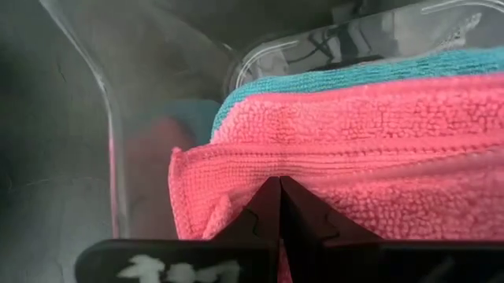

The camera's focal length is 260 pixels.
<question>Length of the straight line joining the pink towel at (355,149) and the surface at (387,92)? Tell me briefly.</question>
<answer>2.6 centimetres or so.</answer>
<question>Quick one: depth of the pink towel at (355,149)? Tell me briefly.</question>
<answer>Roughly 10.1 centimetres.</answer>
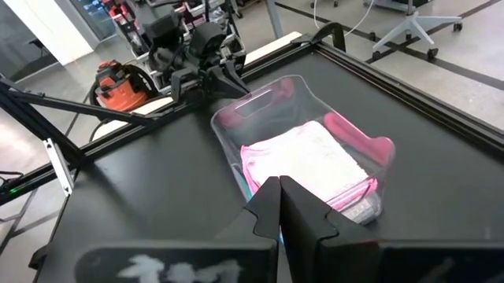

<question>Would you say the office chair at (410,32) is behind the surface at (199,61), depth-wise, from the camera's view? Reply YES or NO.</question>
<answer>YES</answer>
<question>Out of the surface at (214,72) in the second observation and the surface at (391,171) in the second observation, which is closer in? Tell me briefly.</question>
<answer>The surface at (391,171) in the second observation is closest.</answer>
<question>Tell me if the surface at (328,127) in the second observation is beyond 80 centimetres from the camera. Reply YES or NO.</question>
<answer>NO</answer>
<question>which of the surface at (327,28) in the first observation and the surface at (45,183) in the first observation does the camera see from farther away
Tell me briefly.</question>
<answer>I'd go with the surface at (45,183) in the first observation.</answer>
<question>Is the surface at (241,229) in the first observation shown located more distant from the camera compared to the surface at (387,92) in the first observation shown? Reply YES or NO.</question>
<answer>NO</answer>
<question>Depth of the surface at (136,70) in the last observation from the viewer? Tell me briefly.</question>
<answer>Approximately 258.3 centimetres.</answer>
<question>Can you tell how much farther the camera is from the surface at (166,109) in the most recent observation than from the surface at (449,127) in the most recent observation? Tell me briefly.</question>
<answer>My estimate is 34.2 centimetres.</answer>
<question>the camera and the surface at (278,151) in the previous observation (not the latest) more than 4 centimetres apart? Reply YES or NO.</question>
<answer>YES</answer>
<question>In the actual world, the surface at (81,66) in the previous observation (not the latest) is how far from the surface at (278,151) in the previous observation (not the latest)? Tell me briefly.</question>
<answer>About 16.9 centimetres apart.</answer>
